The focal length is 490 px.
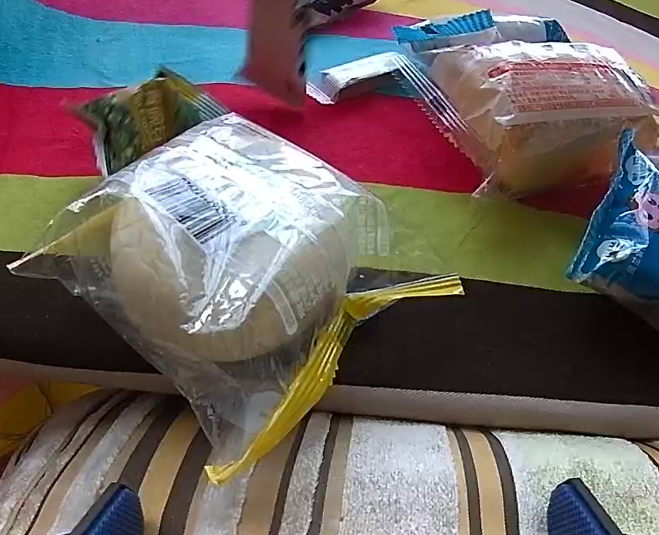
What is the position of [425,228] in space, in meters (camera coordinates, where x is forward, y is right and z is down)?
(0.176, 0.035, -0.015)

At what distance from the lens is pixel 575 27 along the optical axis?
1.097 feet

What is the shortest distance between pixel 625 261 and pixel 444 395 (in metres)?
0.076

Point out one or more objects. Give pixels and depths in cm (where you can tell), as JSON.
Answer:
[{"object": "rainbow-striped cloth", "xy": [42, 31], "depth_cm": 22.9}, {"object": "round bun", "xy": [218, 252], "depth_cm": 10.7}, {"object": "blurred pinkish packet", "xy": [282, 24]}, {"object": "orange-labelled cake", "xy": [540, 95], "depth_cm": 16.2}]

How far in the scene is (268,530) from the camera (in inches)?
3.62

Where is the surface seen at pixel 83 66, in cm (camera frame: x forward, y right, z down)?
(23.1, -13.5, -11.8)

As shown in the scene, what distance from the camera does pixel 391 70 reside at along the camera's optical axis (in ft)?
0.731

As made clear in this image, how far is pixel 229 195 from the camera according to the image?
117mm

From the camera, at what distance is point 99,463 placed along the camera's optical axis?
116 mm

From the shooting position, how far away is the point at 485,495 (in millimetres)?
101

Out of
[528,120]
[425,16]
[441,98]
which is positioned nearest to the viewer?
[528,120]

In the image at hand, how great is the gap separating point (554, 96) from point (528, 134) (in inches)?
0.81

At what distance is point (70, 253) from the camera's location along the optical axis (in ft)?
0.369

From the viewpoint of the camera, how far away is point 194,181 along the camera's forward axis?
119 millimetres

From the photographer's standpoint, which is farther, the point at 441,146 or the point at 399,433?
the point at 441,146

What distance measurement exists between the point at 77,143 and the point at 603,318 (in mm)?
230

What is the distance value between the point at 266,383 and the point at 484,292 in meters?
0.089

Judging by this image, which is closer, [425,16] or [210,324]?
[210,324]
